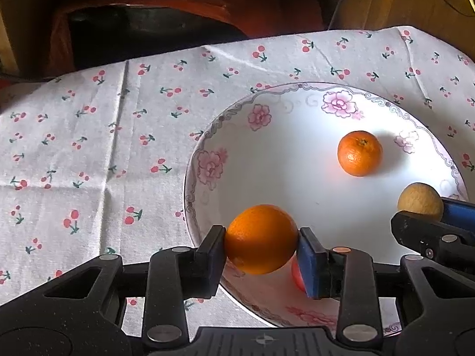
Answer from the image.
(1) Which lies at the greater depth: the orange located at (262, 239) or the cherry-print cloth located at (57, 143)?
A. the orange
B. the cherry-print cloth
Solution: B.
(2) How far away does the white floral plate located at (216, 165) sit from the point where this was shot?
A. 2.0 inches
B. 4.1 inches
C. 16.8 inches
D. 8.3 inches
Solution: D.
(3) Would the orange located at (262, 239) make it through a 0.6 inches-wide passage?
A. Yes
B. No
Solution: B.
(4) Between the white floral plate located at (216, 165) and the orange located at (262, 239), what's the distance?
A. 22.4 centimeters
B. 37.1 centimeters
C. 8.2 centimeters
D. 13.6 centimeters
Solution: C.
